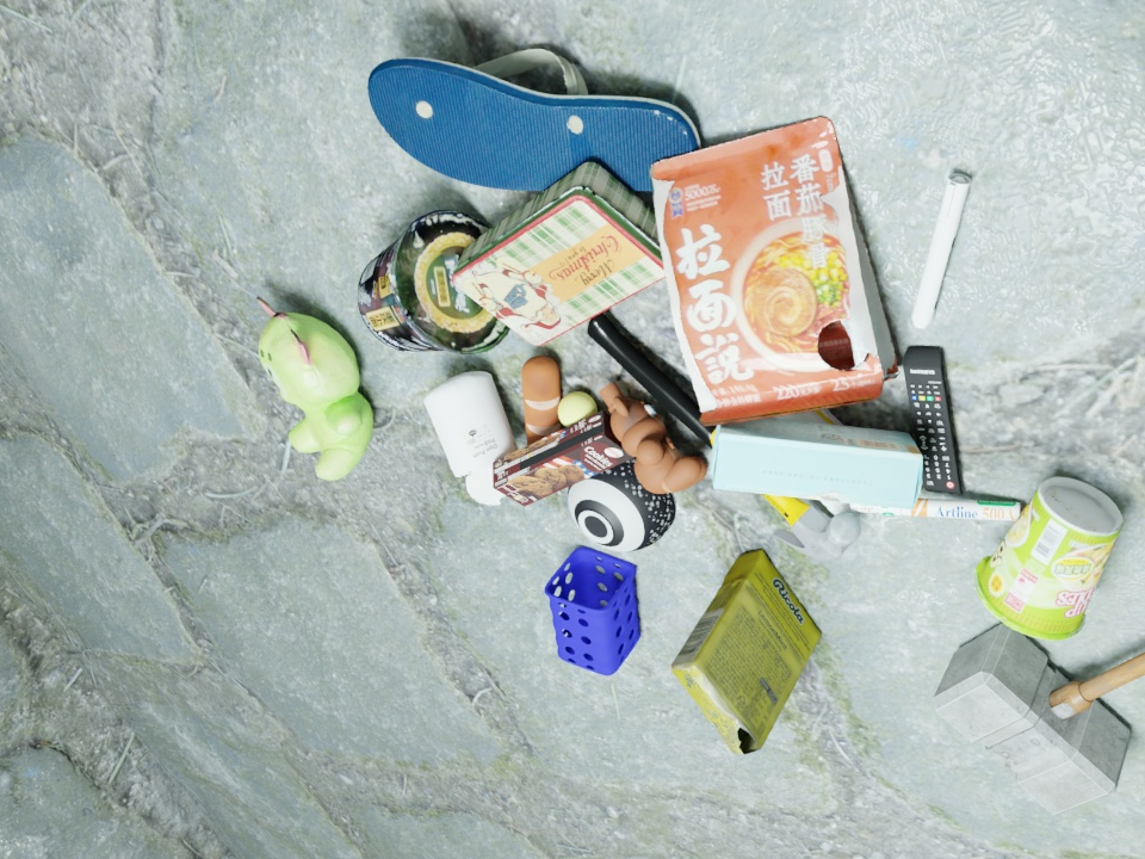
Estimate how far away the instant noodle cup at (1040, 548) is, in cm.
90.4
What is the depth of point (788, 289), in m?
0.853
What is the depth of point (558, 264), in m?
0.958
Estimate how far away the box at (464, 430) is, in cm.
119.9
